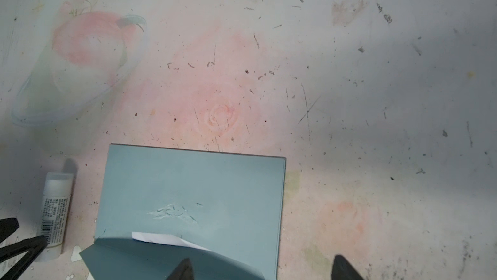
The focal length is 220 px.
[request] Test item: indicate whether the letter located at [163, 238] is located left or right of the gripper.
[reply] Left.
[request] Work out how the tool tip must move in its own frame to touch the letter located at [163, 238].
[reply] 3.9 inches left, 3.8 inches down and 4.0 inches forward.
